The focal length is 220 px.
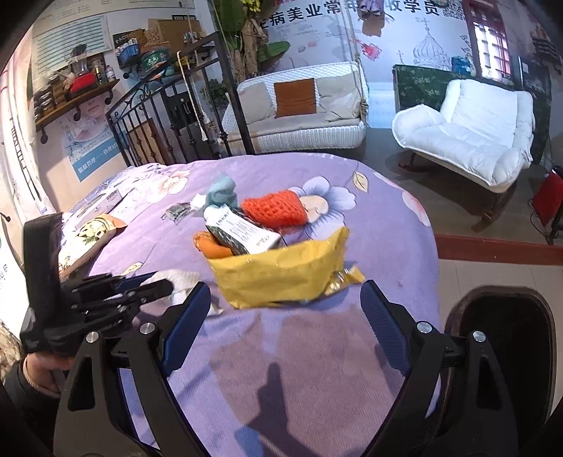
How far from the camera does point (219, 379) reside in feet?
0.488

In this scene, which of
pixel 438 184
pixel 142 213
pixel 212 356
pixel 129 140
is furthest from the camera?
pixel 129 140

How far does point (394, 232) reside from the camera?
24.3cm

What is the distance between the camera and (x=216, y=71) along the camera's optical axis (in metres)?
2.010

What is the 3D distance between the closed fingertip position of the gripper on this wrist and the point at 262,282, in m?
0.076

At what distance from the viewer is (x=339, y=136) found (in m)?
1.203

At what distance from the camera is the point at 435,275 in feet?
0.657

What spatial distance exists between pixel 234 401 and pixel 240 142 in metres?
1.553

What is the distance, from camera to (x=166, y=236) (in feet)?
1.190

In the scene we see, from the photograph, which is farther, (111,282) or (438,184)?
(438,184)

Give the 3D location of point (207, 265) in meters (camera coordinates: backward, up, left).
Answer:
(-0.285, -0.054, 0.110)

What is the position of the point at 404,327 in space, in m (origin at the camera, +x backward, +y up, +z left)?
(-0.071, -0.041, -0.048)

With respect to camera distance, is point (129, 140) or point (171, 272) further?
point (129, 140)

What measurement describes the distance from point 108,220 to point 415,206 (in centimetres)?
66.7

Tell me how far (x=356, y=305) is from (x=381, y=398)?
9.2 cm

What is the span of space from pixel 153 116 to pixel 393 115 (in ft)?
7.411

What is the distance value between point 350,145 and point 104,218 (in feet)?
4.210

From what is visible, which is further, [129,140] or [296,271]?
[129,140]

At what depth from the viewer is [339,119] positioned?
1207mm

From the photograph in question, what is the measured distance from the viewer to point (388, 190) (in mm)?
310

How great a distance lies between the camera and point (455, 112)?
3.402 feet

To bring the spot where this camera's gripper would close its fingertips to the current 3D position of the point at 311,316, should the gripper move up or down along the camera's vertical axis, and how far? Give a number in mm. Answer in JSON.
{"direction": "down", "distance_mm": 47}

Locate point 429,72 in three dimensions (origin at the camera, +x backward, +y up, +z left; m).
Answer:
(-1.219, 1.369, -1.265)

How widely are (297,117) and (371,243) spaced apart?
1500 mm

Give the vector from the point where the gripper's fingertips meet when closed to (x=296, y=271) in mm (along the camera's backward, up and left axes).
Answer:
(-63, -3, -8)

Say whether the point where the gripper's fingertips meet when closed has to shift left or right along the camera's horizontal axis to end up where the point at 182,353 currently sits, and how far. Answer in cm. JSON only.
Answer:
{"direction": "left", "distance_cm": 4.3}

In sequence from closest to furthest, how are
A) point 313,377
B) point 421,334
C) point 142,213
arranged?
point 421,334, point 313,377, point 142,213
